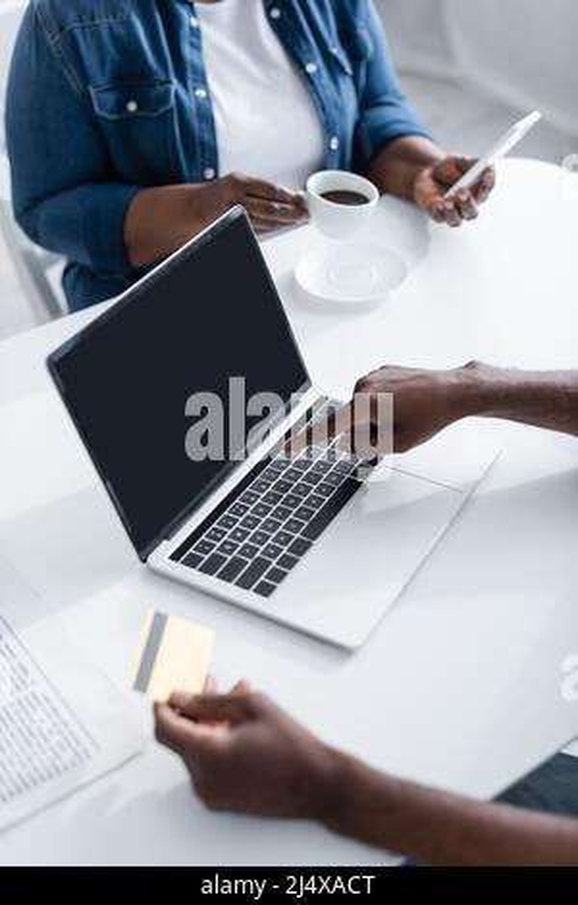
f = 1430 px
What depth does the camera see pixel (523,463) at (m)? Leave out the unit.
1.36
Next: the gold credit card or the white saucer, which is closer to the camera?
gold credit card
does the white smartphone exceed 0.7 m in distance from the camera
yes
